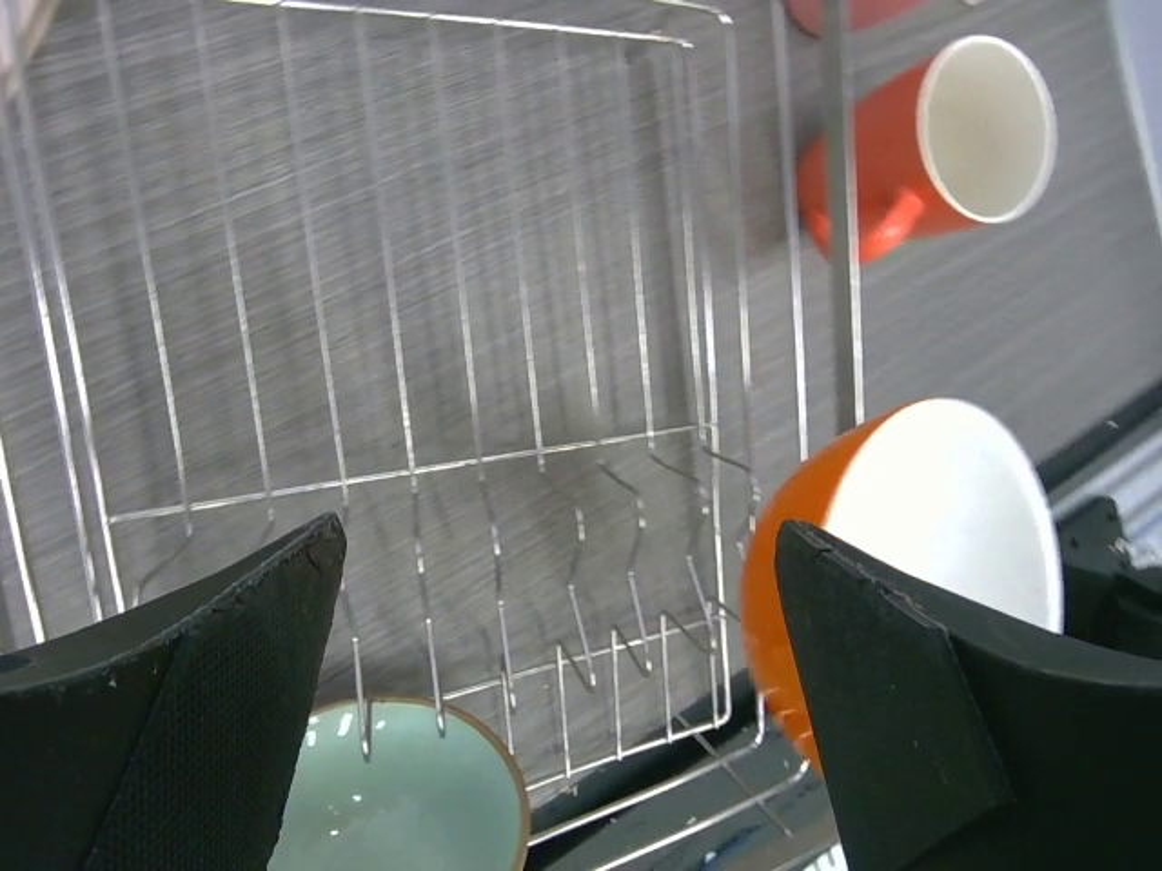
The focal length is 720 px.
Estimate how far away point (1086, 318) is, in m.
0.50
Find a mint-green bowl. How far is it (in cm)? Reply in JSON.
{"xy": [438, 802], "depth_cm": 28.5}
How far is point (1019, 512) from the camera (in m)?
0.22
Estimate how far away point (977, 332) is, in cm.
46.0
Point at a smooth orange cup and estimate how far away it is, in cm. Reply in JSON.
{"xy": [957, 135], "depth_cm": 35.3}
